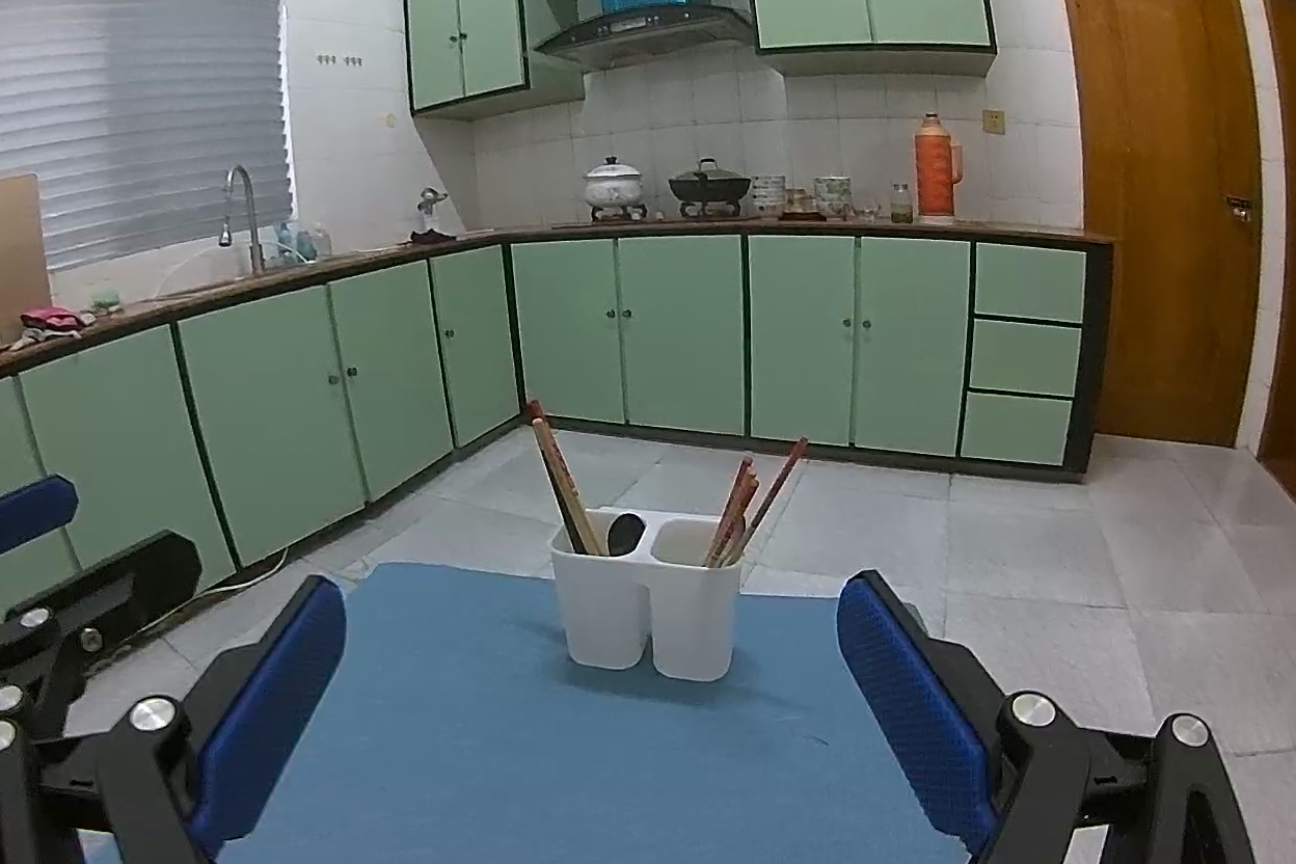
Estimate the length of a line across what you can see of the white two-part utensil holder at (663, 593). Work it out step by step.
Physical size ≈ 14.3 cm
Edge pixels: (554, 582), (735, 602)
Size in pixels = √((735 − 554)² + (602 − 582)²) = 182 px
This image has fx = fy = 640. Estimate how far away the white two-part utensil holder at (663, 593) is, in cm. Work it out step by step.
Depth = focal length × physical size ÷ size in pixels = 640 × 14.3 ÷ 182 = 50.3 cm
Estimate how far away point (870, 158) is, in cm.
213.7
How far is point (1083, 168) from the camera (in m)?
1.72
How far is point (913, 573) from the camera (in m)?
1.37
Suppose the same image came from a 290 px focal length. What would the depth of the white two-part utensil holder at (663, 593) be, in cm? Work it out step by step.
Depth = focal length × physical size ÷ size in pixels = 290 × 14.3 ÷ 182 = 22.8 cm
